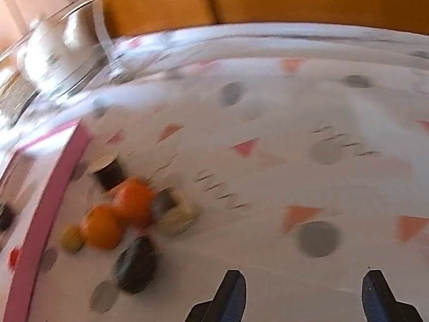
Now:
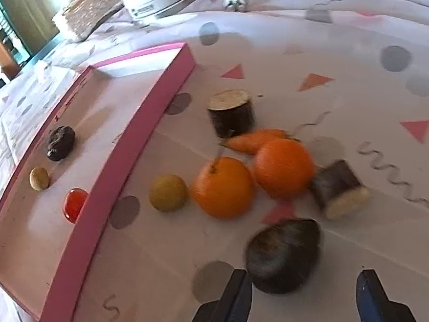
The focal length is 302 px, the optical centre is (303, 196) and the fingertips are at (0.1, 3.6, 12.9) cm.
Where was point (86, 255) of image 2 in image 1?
[26, 296]
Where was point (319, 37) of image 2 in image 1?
[175, 93]
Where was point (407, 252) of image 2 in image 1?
[228, 248]
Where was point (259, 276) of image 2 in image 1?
[116, 284]
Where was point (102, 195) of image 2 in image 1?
[31, 249]
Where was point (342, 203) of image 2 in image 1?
[172, 220]
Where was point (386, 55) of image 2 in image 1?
[224, 92]
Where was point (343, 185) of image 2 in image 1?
[166, 206]
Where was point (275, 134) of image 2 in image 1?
[132, 180]
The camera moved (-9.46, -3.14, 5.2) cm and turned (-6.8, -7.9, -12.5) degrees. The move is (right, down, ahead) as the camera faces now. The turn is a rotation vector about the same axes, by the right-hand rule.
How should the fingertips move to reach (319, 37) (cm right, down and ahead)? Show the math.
Match in image 1: (175, 93)
Lens distortion: too large to triangulate
Depth by eye ~ 28.3 cm
Right of the camera ~ 1.7 cm
Down from the camera ~ -16.5 cm
From the fingertips = (right, down, depth) - fingertips = (1.7, -16.5, 28.3) - (0.1, 3.6, 12.9) = (1.6, -20.1, 15.4) cm
Between the fingers? no
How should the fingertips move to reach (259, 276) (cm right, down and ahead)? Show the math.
Match in image 1: (116, 284)
Lens distortion: too large to triangulate
Depth by eye ~ 15.7 cm
Right of the camera ~ -2.4 cm
Down from the camera ~ 4.3 cm
From the fingertips = (right, down, depth) - fingertips = (-2.4, 4.3, 15.7) - (0.1, 3.6, 12.9) = (-2.5, 0.7, 2.8) cm
Between the fingers? no
